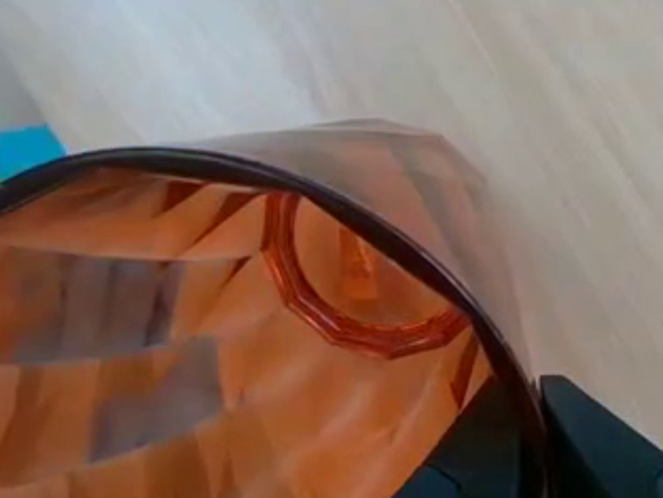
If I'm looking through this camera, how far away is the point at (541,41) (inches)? Its depth is about 8.2in.
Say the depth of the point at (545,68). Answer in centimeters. 20.6cm from the camera.
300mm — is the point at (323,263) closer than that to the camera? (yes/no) yes
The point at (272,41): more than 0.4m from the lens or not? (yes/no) no
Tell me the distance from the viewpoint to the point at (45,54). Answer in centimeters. Maybe 25.6cm.
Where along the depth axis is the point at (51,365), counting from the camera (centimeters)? The depth is 13.8cm.
